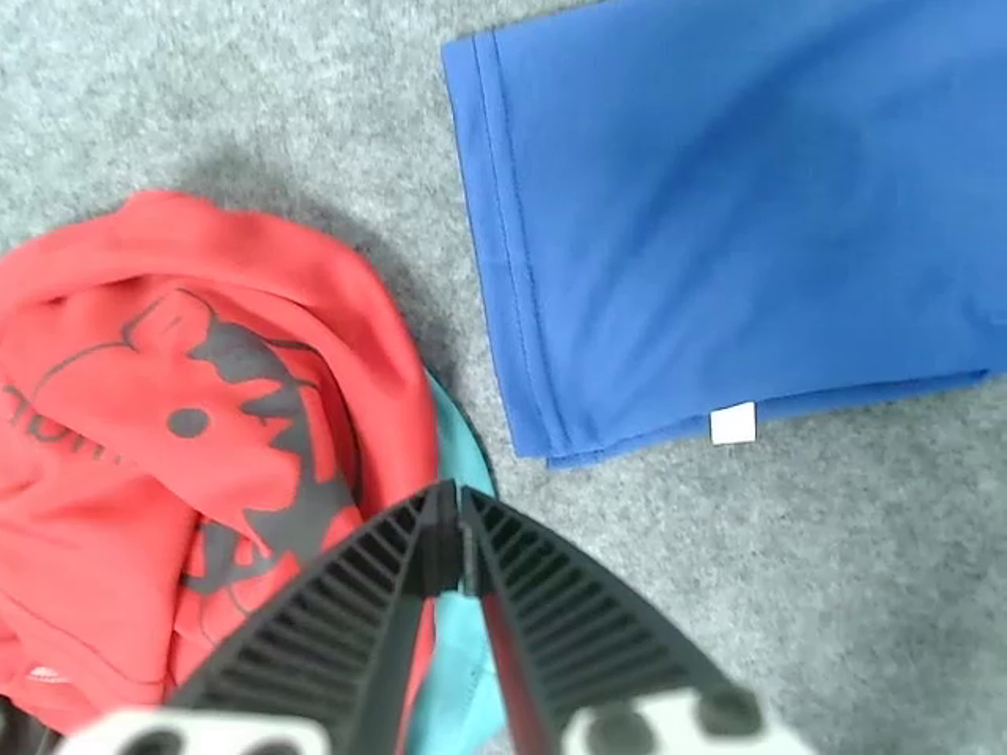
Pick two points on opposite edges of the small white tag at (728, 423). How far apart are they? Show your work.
Physical size ≈ 1.5 cm
Edges: (710, 426), (755, 421)
Size in pixels = √((755 − 710)² + (426 − 421)²) = 45 px
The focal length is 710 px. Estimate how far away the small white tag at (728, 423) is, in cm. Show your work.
Depth = focal length × physical size ÷ size in pixels = 710 × 1.5 ÷ 45 = 23.7 cm
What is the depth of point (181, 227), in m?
0.219
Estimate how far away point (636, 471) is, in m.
0.253
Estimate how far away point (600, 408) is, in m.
0.251
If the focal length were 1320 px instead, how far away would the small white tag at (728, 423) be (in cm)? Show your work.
Depth = focal length × physical size ÷ size in pixels = 1320 × 1.5 ÷ 45 = 44.0 cm
